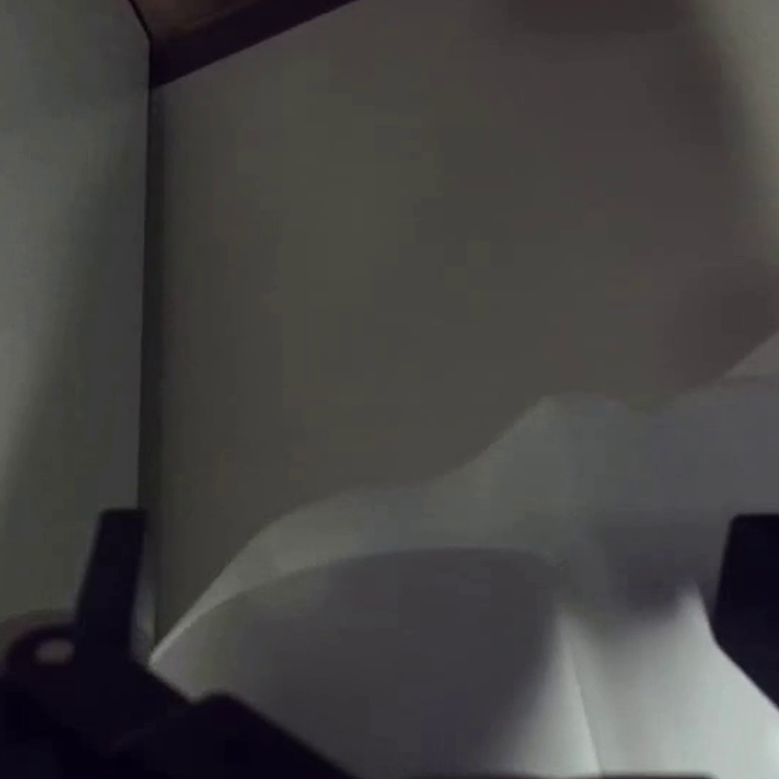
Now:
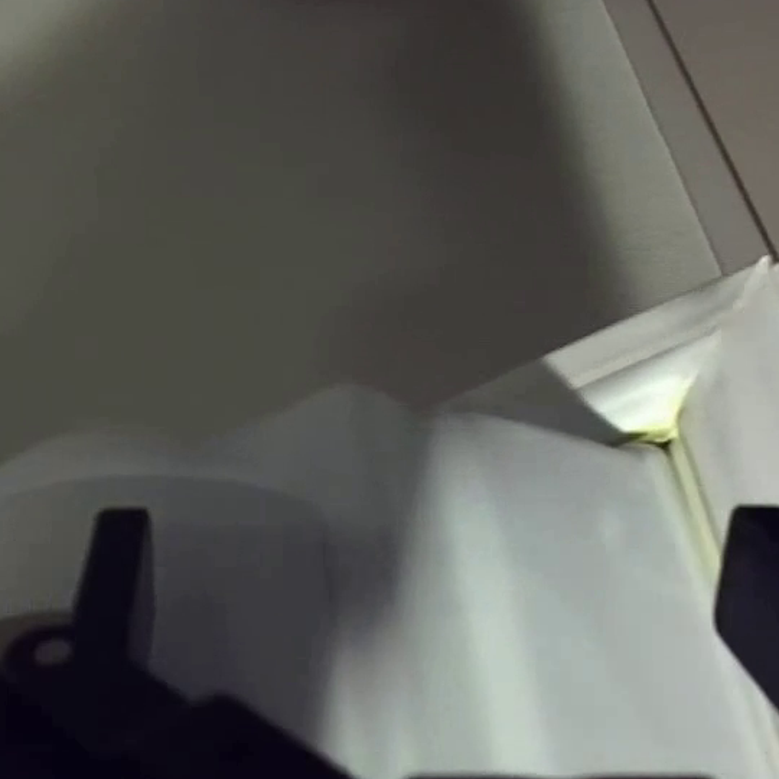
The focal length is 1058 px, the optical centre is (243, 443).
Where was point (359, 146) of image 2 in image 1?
[656, 176]
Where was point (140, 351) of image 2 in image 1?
[473, 417]
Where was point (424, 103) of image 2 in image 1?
[717, 120]
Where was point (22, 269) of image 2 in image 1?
[338, 353]
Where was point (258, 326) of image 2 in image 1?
[590, 375]
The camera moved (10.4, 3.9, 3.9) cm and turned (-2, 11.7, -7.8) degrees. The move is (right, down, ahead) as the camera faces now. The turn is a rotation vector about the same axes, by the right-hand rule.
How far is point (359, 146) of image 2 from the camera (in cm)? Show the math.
Match in image 1: (656, 176)
Lens distortion: small
Corrected for the turn = (656, 176) rotated by (2, -11.7, 7.8) degrees = (458, 195)
Shift in x = 458 − 359 = 99 px
Pixels from centre = 458 − 243 = 215 px
Depth = (focal length × move right − pixels from centre × move ahead) / shift = (1058 × 10.4 − 215 × 3.9) / 99 = (11003.2 − 838.5) / 99 = 10164.7 / 99 = 102.7 cm
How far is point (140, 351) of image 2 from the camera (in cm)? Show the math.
Match in image 1: (473, 417)
Lens distortion: small
Corrected for the turn = (473, 417) rotated by (2, -11.7, 7.8) degrees = (258, 397)
Shift in x = 258 − 140 = 118 px
Pixels from centre = 258 − 243 = 15 px
Depth = (focal length × move right − pixels from centre × move ahead) / shift = (1058 × 10.4 − 15 × 3.9) / 118 = (11003.2 − 58.5) / 118 = 10944.7 / 118 = 92.8 cm
